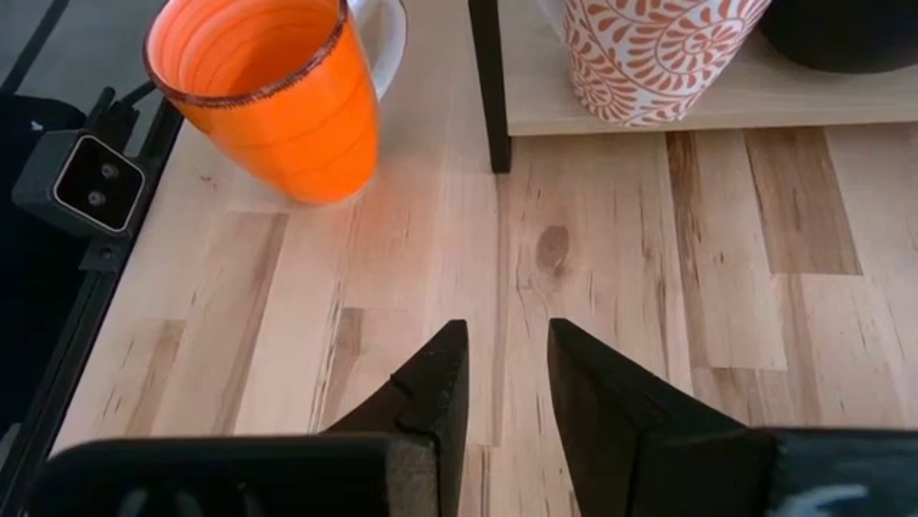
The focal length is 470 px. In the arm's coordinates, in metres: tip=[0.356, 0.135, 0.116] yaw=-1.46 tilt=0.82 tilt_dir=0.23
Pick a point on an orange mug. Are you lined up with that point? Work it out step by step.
Orange mug: at (274, 92)
Spot straight below the gripper: (521, 415)
Error right in the picture ≈ -0.089 m
Error up in the picture ≈ 0.105 m
Picture right, in the arm's axes = (cos(yaw), sin(yaw)) = (cos(-1.46), sin(-1.46)) = (0.111, -0.994)
Picture up, in the arm's axes = (-sin(yaw), cos(yaw)) = (0.994, 0.111)
Move = error right × picture right + error up × picture up = -0.089 × (0.111, -0.994) + 0.105 × (0.994, 0.111) = (0.094, 0.100) m
New position = tip + move = (0.356, 0.135) + (0.094, 0.100) = (0.450, 0.235) m
Length of the move = √(0.094² + 0.100²) = 0.137 m
Lined up (within 0.02 m)? 0.137 ≥ 0.02, so no
